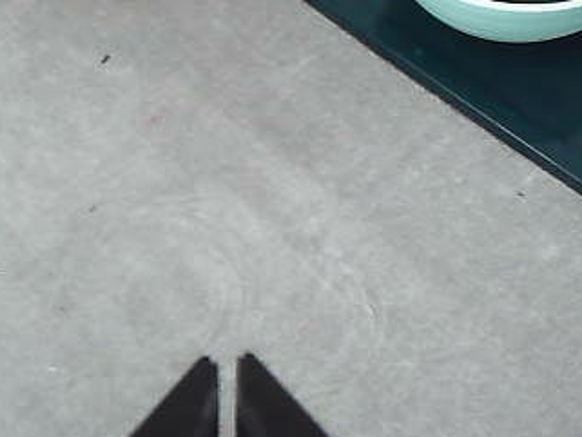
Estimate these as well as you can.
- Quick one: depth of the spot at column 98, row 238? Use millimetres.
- Approximately 349 millimetres.
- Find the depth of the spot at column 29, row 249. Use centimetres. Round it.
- Approximately 35 centimetres.
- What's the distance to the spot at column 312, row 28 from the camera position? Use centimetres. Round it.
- Approximately 37 centimetres.
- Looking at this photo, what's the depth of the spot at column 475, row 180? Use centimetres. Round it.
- Approximately 34 centimetres.
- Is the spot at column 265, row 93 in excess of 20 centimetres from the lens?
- Yes.
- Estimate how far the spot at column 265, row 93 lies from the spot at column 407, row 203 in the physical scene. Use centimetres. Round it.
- Approximately 8 centimetres.
